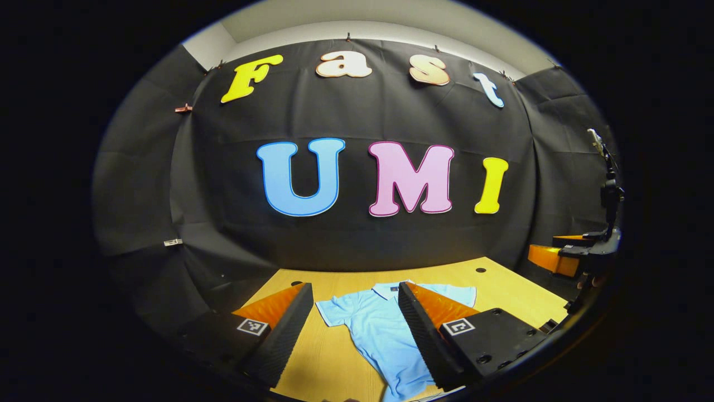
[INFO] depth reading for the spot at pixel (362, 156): 624 mm.
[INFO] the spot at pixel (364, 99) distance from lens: 600 mm.
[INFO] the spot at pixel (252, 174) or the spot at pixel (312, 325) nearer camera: The spot at pixel (312, 325).
